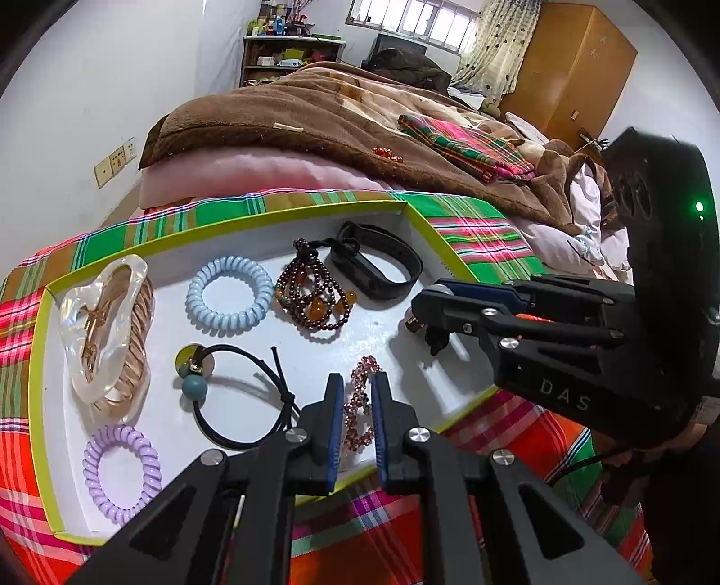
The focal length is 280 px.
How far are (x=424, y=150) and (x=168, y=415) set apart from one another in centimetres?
56.0

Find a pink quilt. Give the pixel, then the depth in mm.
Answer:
[252,173], 289 mm

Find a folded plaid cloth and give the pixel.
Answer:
(468, 144)

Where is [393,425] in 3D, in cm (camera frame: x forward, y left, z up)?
(8.6, -1.3, -3.8)

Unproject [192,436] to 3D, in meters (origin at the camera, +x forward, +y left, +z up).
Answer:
(0.107, 0.078, -0.061)

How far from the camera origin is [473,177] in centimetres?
43.6

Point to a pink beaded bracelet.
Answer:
(360, 405)

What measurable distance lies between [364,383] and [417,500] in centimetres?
6.9

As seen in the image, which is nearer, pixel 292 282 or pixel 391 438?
pixel 391 438

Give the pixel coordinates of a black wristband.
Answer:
(376,266)

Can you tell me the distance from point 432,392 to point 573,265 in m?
0.565

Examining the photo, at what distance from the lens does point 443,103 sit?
120.3 centimetres

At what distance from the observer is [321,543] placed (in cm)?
9.3

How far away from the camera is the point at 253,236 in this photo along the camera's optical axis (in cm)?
16.4

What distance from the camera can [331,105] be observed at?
41.7cm

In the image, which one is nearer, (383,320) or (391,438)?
(391,438)

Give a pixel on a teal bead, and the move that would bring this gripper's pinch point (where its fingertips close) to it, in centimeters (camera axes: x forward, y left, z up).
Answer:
(194, 388), offset (-2.0, 7.5, -0.2)

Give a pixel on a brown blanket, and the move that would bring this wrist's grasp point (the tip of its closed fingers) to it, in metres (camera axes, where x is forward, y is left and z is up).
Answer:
[315, 122], offset (0.210, 0.059, 0.314)

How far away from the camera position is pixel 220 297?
0.154 metres

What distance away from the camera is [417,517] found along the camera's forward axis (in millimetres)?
108

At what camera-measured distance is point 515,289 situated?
0.138 m

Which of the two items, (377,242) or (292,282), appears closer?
(292,282)

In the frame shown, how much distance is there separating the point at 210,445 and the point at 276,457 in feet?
0.214
